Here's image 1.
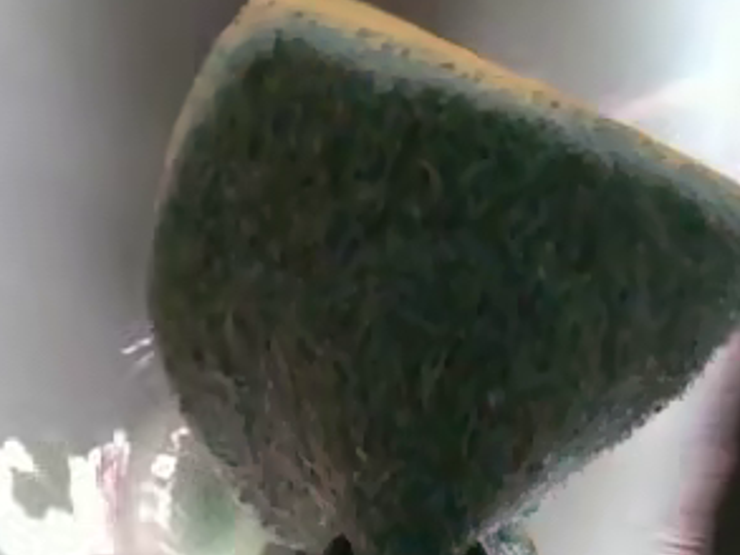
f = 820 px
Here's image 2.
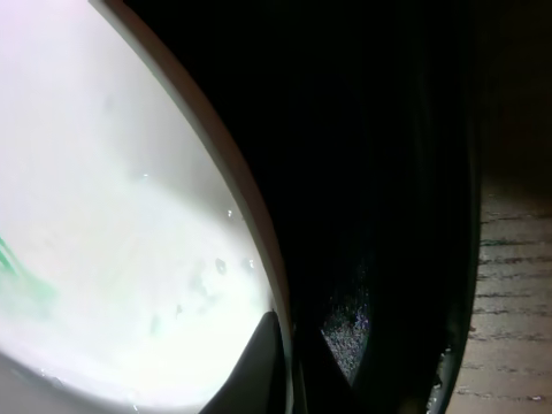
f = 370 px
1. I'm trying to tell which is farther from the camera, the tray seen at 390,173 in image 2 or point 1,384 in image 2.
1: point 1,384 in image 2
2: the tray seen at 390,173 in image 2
1
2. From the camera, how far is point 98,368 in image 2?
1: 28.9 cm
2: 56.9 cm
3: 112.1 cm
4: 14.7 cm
4
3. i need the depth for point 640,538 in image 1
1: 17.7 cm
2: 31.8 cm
1
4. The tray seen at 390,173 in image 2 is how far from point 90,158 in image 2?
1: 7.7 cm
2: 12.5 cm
1
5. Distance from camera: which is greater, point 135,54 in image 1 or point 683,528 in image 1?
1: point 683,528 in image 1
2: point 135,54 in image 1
1
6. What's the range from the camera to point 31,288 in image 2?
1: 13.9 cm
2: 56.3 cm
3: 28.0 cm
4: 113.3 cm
1
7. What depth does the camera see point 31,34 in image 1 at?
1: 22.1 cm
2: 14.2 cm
2
